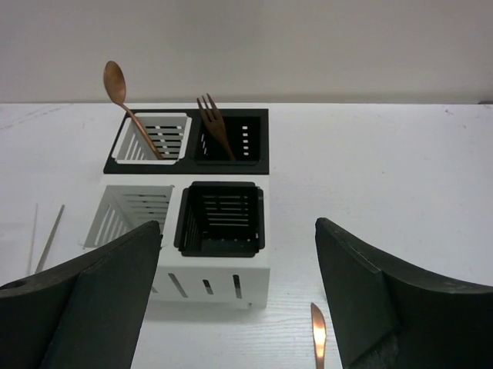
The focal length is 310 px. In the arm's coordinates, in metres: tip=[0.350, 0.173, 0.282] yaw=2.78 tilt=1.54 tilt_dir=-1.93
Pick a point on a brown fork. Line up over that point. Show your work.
Brown fork: at (211, 115)
Spot straight below the gripper: (254, 340)
Offset right in the picture ≈ -0.046 m
Offset up in the picture ≈ 0.230 m
Picture right, in the arm's axes = (cos(yaw), sin(yaw)) = (cos(2.78), sin(2.78)) = (-0.935, 0.354)
Picture up, in the arm's axes = (-sin(yaw), cos(yaw)) = (-0.354, -0.935)
Move = offset right × picture right + offset up × picture up = -0.046 × (-0.935, 0.354) + 0.230 × (-0.354, -0.935) = (-0.038, -0.231) m
New position = tip + move = (0.350, 0.173) + (-0.038, -0.231) = (0.312, -0.058) m
Length of the move = √((-0.038)² + (-0.231)²) = 0.234 m
Lined up before moving (within 0.02 m)? 0.234 ≥ 0.02, so no
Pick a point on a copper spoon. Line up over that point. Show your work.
Copper spoon: at (113, 78)
Spot straight below the gripper: (254, 340)
Offset right in the picture ≈ -0.162 m
Offset up in the picture ≈ 0.256 m
Picture right, in the arm's axes = (cos(yaw), sin(yaw)) = (cos(2.78), sin(2.78)) = (-0.935, 0.354)
Picture up, in the arm's axes = (-sin(yaw), cos(yaw)) = (-0.354, -0.935)
Move = offset right × picture right + offset up × picture up = -0.162 × (-0.935, 0.354) + 0.256 × (-0.354, -0.935) = (0.061, -0.297) m
New position = tip + move = (0.350, 0.173) + (0.061, -0.297) = (0.411, -0.124) m
Length of the move = √(0.061² + (-0.297)²) = 0.303 m
Lined up before moving (within 0.02 m)? 0.303 ≥ 0.02, so no
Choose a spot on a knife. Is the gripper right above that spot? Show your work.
Knife: at (317, 317)
Spot straight below the gripper: (254, 340)
Offset right in the picture ≈ 0.076 m
Offset up in the picture ≈ 0.025 m
Picture right, in the arm's axes = (cos(yaw), sin(yaw)) = (cos(2.78), sin(2.78)) = (-0.935, 0.354)
Picture up, in the arm's axes = (-sin(yaw), cos(yaw)) = (-0.354, -0.935)
Move = offset right × picture right + offset up × picture up = 0.076 × (-0.935, 0.354) + 0.025 × (-0.354, -0.935) = (-0.080, 0.004) m
New position = tip + move = (0.350, 0.173) + (-0.080, 0.004) = (0.270, 0.177) m
Length of the move = √((-0.080)² + 0.004²) = 0.080 m
Lined up (within 0.02 m)? 0.080 ≥ 0.02, so no
